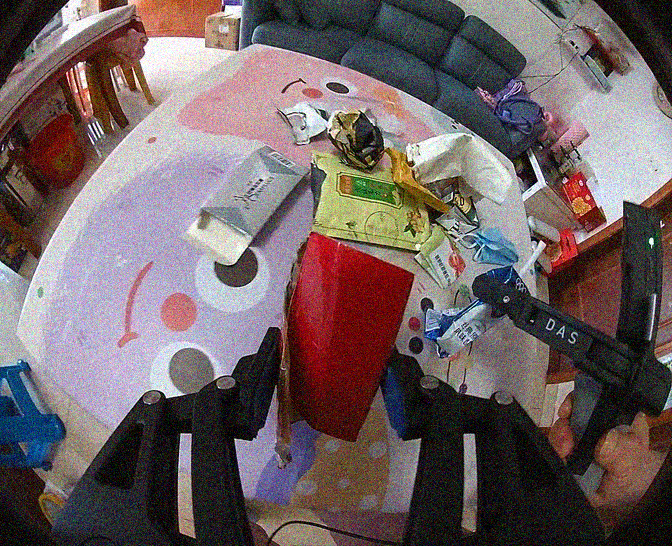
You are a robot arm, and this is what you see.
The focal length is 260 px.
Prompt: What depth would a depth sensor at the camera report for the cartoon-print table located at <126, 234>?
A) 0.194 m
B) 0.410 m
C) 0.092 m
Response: A) 0.194 m

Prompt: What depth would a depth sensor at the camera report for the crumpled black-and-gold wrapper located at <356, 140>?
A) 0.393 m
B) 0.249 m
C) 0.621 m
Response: B) 0.249 m

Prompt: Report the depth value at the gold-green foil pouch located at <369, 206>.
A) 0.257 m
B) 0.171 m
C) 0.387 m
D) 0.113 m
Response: A) 0.257 m

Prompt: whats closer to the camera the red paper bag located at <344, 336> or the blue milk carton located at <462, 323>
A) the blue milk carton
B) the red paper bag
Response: B) the red paper bag

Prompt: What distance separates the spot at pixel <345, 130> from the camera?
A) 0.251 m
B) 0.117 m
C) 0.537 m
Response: A) 0.251 m

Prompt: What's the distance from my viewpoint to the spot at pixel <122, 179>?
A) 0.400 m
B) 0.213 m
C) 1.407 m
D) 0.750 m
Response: B) 0.213 m

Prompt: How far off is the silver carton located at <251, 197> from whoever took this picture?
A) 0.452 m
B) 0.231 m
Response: B) 0.231 m

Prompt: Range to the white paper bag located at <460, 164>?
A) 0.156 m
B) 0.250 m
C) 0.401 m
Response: B) 0.250 m

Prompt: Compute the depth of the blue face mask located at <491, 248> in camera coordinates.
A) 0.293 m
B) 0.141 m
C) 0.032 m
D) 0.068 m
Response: A) 0.293 m

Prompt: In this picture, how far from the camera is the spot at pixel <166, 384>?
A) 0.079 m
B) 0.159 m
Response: B) 0.159 m

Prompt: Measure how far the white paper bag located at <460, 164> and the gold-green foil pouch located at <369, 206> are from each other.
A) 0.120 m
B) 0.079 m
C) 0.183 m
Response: A) 0.120 m

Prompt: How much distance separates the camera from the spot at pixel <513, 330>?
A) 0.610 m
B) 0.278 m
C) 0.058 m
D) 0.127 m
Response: B) 0.278 m

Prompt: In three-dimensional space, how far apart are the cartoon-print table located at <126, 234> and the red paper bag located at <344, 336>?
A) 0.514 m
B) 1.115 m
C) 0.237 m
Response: C) 0.237 m

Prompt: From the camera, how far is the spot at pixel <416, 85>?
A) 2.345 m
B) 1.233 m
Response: B) 1.233 m

